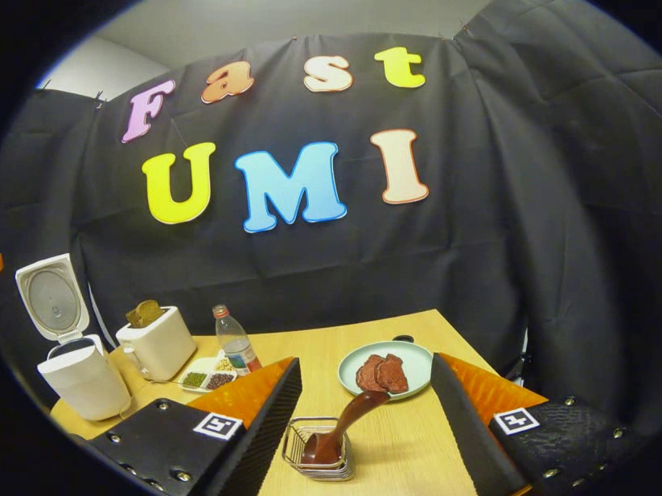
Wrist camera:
please estimate depth for the plastic bottle @ (236, 341)
Answer in cm. Round it. Answer in a sentence.
That's 47 cm.
What depth would a depth sensor at the camera report for the white toaster @ (157, 342) (cm)? Round it. Tell me briefly.
About 52 cm.
please estimate depth for pixel (293, 103)
Answer in cm. Round it. Tell me briefly.
Depth: 85 cm.
Straight-line distance, the pale green plate @ (411, 358) to pixel (470, 256) (cm)? Round it. Tell me briefly.
Around 53 cm.
